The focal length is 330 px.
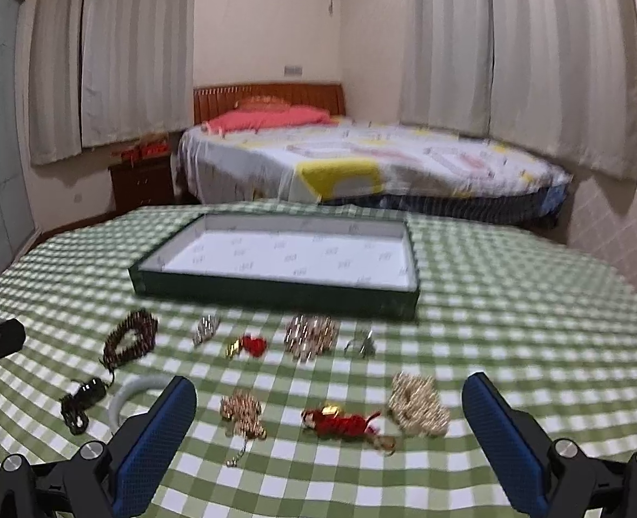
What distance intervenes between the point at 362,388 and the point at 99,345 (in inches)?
10.42

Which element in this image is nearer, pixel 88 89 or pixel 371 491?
pixel 371 491

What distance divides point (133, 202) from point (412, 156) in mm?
1962

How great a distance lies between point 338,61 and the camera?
282.6cm

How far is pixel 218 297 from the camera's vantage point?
0.346m

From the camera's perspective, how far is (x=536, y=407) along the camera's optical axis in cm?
20.1

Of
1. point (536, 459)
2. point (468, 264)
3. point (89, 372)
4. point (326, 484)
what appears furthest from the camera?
point (468, 264)

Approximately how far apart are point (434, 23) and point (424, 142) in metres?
1.099

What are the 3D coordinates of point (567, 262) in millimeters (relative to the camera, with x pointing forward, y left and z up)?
(446, -420, 4)

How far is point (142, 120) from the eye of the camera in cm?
213.8

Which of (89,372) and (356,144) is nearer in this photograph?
(89,372)

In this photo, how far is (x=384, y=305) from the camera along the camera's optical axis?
1.028 feet

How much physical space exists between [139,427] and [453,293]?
1.160 feet

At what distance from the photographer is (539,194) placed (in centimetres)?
120.2

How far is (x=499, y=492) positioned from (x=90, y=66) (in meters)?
2.848

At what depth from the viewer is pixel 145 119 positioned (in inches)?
84.57

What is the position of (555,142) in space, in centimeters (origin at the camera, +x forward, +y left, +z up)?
(124.7, -114.7, 60.1)

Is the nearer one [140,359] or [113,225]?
[140,359]

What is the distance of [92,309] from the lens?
13.34 inches

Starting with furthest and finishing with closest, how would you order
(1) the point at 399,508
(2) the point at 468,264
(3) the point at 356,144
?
(3) the point at 356,144 > (2) the point at 468,264 > (1) the point at 399,508

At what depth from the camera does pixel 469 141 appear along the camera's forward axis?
5.542 feet

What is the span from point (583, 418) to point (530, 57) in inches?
71.46

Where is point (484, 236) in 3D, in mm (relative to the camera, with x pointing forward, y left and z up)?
(529, -290, 44)
